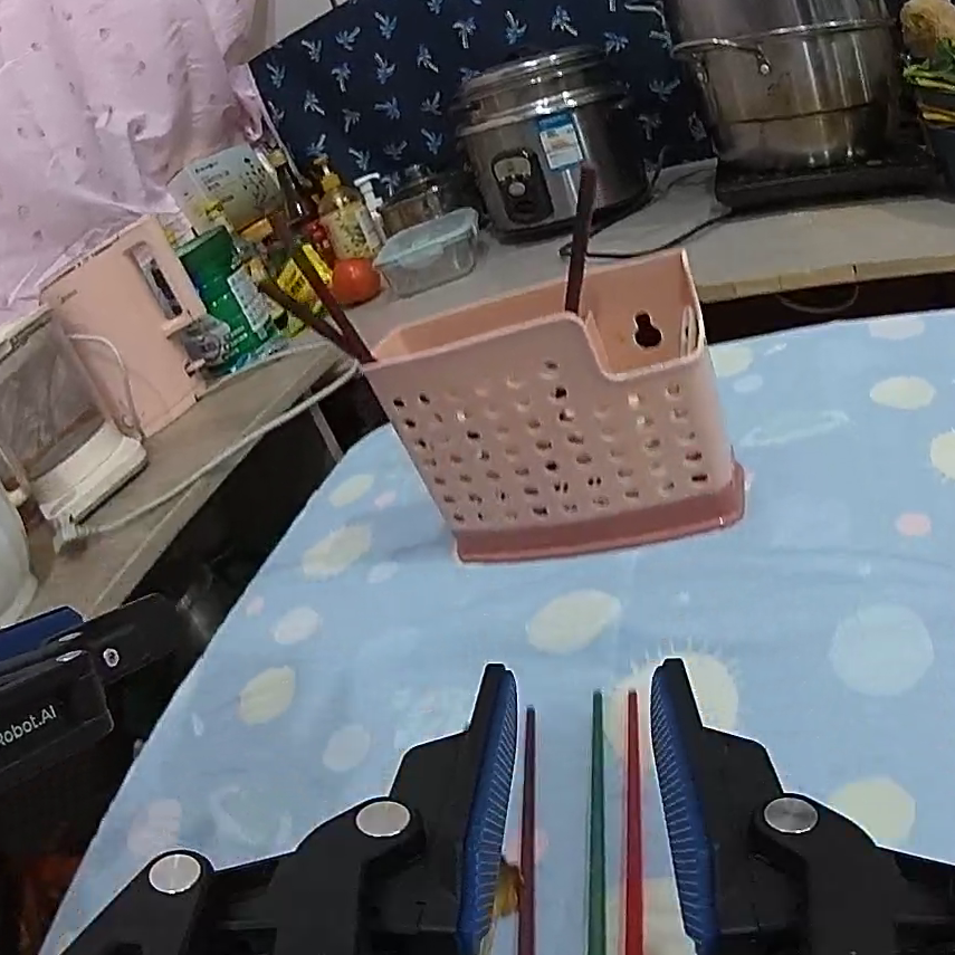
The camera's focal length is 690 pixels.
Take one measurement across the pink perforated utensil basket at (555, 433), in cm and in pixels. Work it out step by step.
Actual size ≈ 15.7 cm
Opposite edges: (520, 291), (587, 551)
Size in pixels = √((587 − 520)² + (551 − 291)²) = 268 px
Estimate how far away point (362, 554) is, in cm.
49.3
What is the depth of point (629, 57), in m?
0.972
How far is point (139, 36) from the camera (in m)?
0.771
